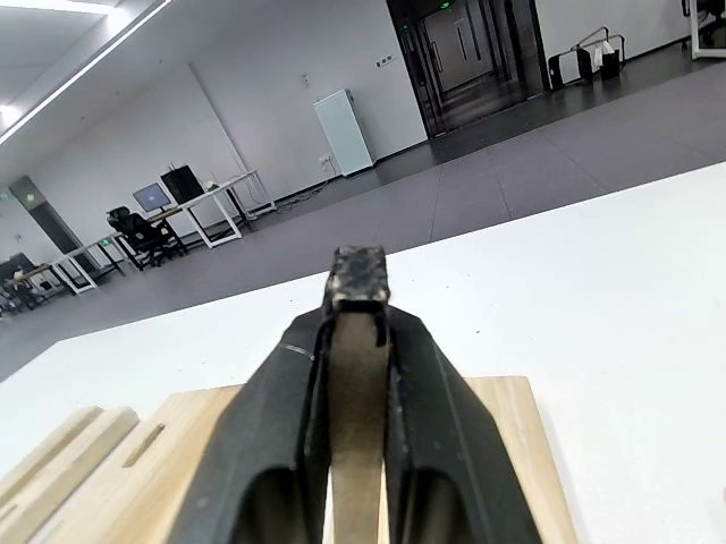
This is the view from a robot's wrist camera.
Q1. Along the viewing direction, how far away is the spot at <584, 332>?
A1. 20.7cm

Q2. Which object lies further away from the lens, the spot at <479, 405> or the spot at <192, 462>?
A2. the spot at <192, 462>

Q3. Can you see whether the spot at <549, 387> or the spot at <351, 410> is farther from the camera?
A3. the spot at <549, 387>

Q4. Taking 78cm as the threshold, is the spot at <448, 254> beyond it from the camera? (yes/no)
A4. no

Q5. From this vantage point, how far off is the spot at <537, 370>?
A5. 19.6cm

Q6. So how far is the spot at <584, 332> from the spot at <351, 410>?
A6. 19.0cm

